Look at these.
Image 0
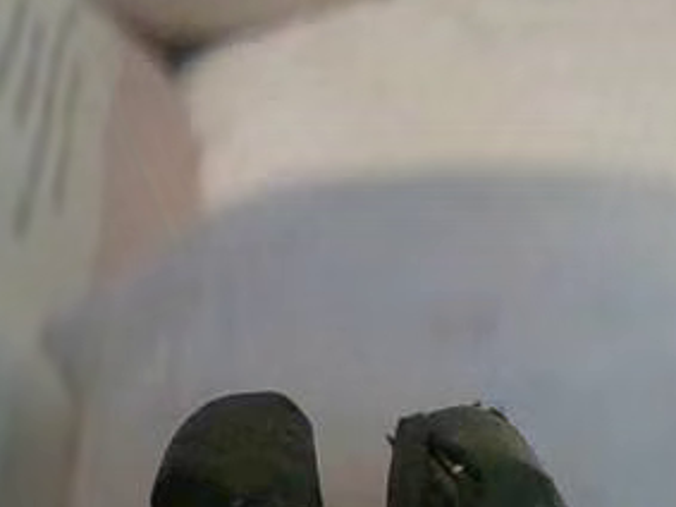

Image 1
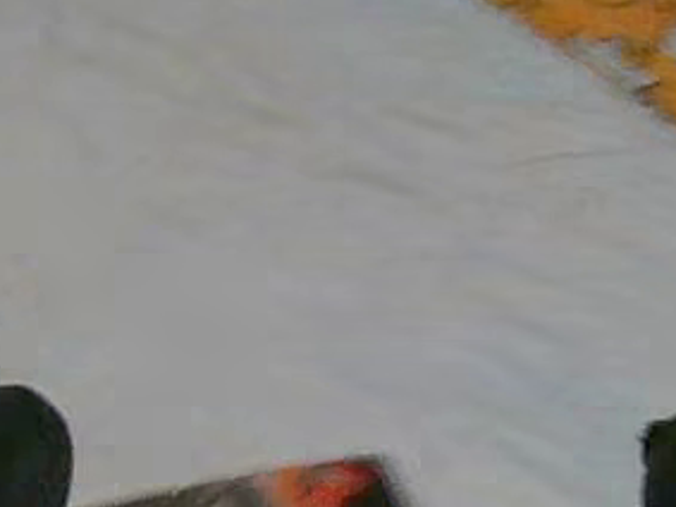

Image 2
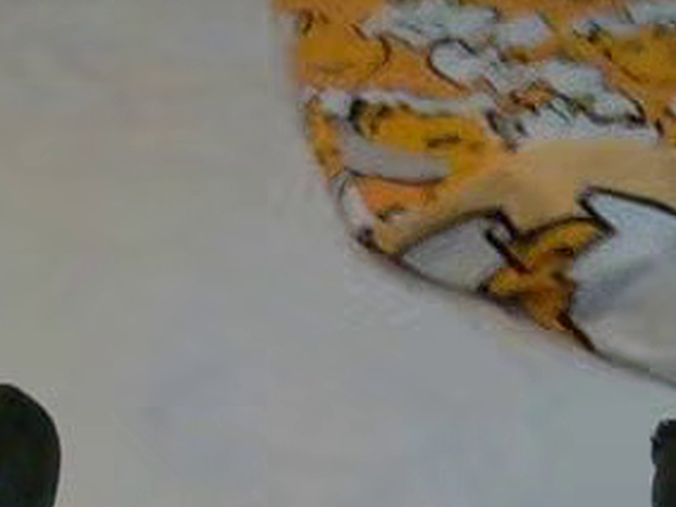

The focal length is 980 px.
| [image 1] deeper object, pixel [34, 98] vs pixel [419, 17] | pixel [419, 17] |
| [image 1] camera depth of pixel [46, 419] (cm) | 9.8 |
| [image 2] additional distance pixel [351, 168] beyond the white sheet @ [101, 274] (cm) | 12.0 |
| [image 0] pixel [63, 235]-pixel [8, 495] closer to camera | pixel [8, 495] |
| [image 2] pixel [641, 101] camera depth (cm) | 83.9 |
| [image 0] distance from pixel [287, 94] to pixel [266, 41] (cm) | 17.4 |
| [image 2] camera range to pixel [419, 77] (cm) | 87.2 |
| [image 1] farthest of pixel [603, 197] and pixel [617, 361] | pixel [603, 197] |
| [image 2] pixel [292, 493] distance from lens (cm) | 42.8 |
